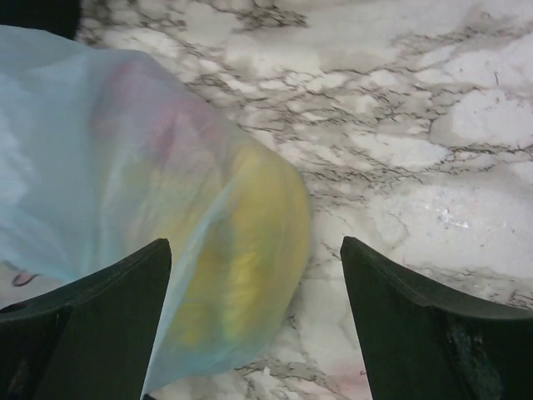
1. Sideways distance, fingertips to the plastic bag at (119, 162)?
Left 0.091 m
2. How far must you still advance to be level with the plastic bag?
0.077 m
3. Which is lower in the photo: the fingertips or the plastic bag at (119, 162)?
The fingertips
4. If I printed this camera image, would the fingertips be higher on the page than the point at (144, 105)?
No
